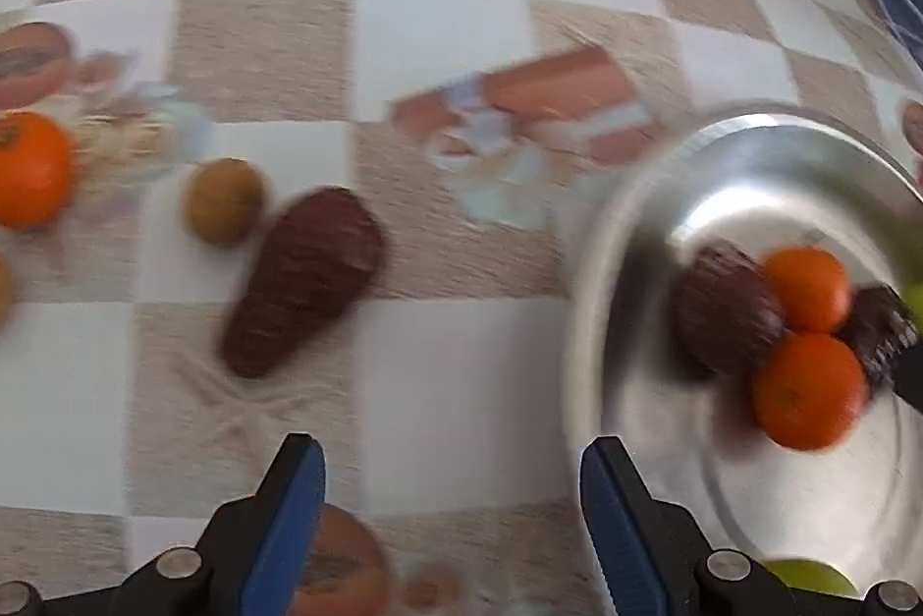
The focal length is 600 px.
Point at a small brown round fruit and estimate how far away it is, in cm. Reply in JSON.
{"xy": [226, 197], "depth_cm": 15.6}
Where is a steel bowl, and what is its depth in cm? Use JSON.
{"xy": [896, 499], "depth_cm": 18.8}
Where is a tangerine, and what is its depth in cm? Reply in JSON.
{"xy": [809, 388], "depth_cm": 16.1}
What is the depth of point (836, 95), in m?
0.243
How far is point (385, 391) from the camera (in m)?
0.166
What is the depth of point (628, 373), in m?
0.178
